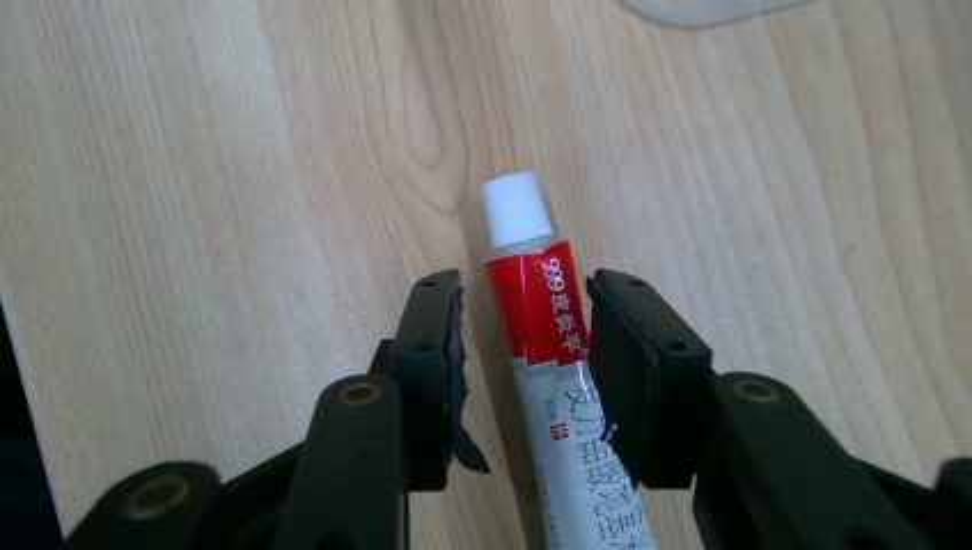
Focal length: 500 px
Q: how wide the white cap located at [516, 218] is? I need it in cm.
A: 1.4 cm
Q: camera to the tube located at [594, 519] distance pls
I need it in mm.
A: 111 mm
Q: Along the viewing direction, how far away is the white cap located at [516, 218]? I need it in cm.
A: 11.7 cm
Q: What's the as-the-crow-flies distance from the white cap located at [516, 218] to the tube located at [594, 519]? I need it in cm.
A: 7.0 cm
